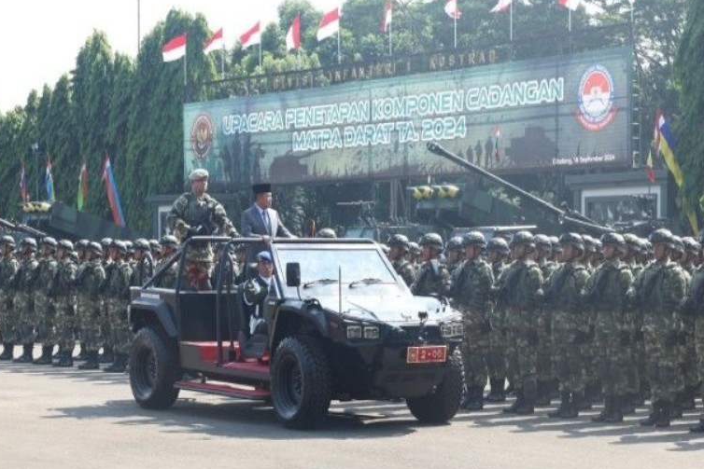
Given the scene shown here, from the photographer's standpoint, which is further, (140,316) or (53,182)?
(53,182)

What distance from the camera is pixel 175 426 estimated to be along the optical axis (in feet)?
47.5

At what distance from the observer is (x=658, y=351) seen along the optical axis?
15.0 m

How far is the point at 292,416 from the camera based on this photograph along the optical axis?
45.9 ft

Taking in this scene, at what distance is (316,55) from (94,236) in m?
14.2

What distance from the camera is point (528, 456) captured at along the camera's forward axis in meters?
12.3

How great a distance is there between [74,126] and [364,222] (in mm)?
26452

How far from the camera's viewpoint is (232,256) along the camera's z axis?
52.1ft

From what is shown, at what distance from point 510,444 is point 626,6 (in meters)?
42.7

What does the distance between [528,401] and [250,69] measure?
44681mm

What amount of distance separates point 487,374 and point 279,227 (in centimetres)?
272

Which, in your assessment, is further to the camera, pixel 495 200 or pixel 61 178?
pixel 61 178

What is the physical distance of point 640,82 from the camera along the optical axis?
165ft

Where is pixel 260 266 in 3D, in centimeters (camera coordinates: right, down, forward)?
(-88, 30, 1514)

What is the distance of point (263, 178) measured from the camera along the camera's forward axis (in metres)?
45.6

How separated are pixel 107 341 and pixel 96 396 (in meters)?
4.97

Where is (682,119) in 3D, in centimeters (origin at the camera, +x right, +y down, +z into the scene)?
(699, -243, 3359)

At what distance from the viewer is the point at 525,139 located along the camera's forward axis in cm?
3644

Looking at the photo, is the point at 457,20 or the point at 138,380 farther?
the point at 457,20

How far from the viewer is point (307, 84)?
4442cm

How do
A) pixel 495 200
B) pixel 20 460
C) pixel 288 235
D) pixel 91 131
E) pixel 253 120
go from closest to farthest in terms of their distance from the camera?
1. pixel 20 460
2. pixel 288 235
3. pixel 495 200
4. pixel 253 120
5. pixel 91 131

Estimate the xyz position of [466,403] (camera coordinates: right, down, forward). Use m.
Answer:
(1.19, 1.77, 16.56)

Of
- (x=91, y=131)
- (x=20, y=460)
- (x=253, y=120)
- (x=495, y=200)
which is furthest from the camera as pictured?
(x=91, y=131)
